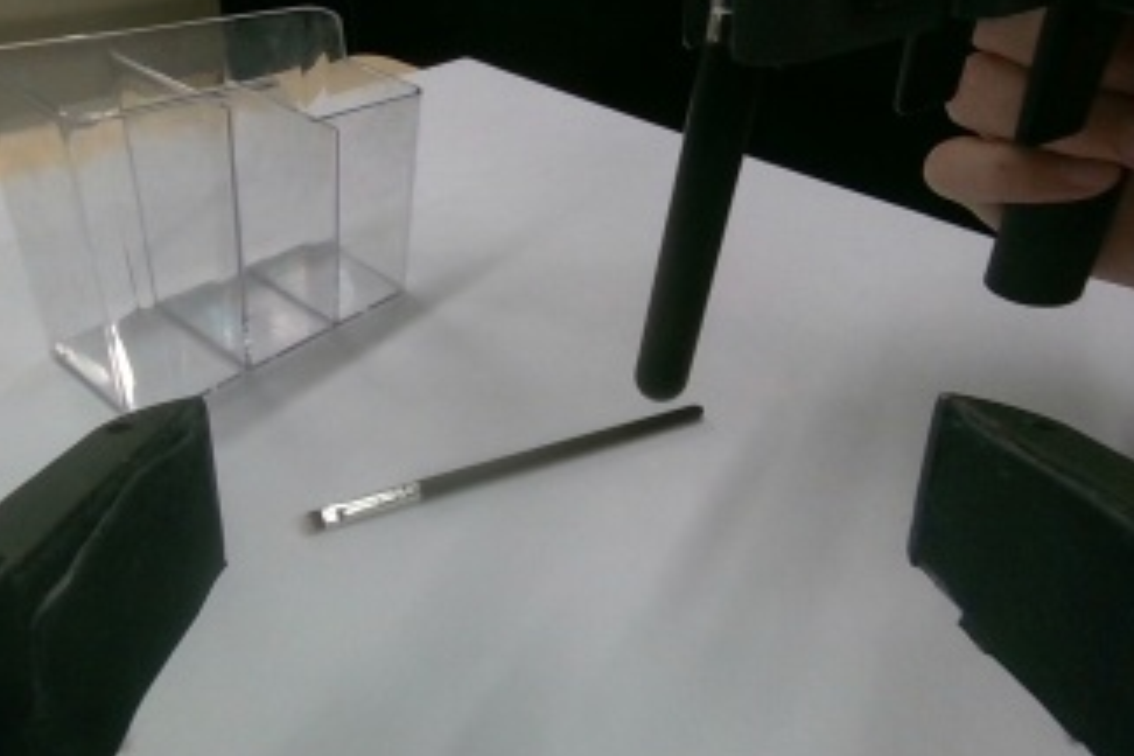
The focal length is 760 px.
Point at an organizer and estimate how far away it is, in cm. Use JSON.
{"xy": [204, 141], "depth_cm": 20.9}
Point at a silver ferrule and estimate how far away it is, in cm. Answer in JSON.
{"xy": [341, 512], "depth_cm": 22.4}
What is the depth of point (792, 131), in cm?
76.3
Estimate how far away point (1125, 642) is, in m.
0.07
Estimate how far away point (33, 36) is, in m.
1.33
